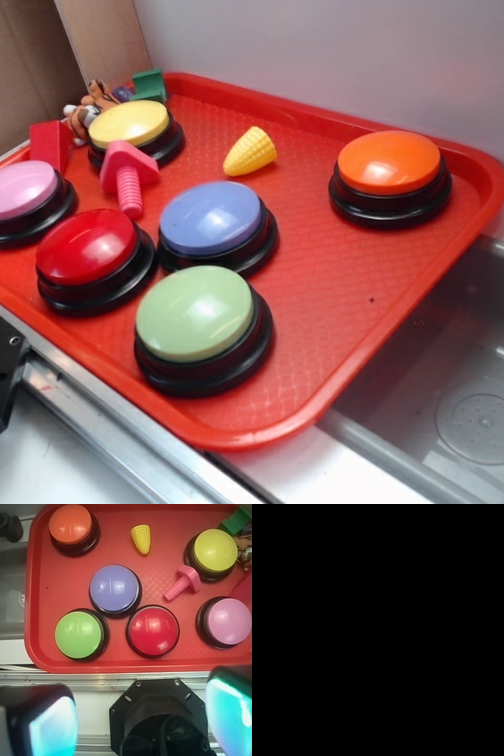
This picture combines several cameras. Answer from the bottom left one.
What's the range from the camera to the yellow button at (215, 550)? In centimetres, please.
About 26.3 cm.
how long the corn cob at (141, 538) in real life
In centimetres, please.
About 4.1 cm.
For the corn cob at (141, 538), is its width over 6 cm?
Nope.
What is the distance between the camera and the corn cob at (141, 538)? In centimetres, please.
About 27.6 cm.
